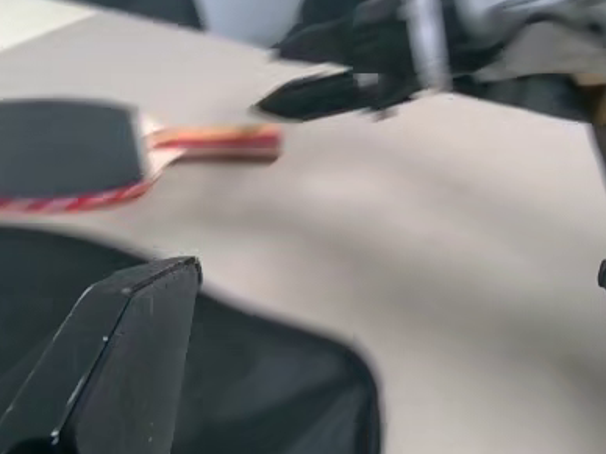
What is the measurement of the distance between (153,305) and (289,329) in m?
0.236

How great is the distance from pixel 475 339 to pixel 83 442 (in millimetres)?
299

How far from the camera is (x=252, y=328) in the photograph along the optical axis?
315mm

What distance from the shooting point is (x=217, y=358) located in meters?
0.297

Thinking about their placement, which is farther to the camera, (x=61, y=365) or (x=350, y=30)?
(x=350, y=30)

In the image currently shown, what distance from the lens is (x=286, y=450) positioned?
258 mm

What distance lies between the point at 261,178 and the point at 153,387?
370 millimetres

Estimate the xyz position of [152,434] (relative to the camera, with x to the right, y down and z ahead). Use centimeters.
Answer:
(-1.9, 2.7, 8.1)

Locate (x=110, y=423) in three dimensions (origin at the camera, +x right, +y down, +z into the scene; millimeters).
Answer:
(-21, 21, 68)

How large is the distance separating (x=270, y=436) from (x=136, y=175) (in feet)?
0.729

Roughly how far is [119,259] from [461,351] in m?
0.191

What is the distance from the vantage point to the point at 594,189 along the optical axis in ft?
1.647

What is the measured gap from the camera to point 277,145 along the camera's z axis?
1.528ft

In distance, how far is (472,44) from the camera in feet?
1.096

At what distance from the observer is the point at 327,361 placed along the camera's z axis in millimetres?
301

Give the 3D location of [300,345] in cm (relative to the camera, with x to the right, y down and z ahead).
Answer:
(-0.1, 5.9, 30.7)

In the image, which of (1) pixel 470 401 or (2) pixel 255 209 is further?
(2) pixel 255 209

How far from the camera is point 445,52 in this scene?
13.40 inches

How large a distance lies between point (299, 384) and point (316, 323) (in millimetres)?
48

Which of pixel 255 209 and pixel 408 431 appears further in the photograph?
pixel 255 209

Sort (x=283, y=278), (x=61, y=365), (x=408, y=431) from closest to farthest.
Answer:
(x=61, y=365)
(x=408, y=431)
(x=283, y=278)

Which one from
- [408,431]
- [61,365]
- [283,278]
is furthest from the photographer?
[283,278]

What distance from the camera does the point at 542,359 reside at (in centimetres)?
32.5
